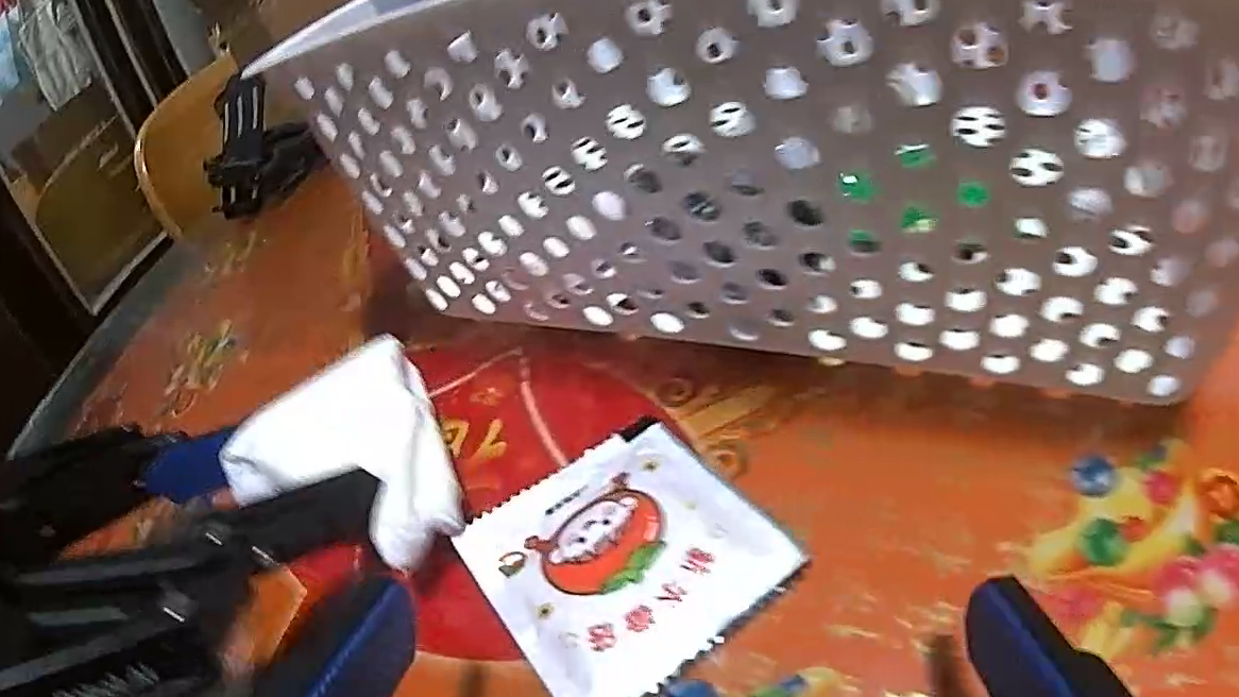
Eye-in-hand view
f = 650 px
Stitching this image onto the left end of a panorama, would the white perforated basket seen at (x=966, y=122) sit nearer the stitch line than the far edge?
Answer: Yes.
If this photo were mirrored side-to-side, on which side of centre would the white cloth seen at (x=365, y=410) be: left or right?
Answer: Right.
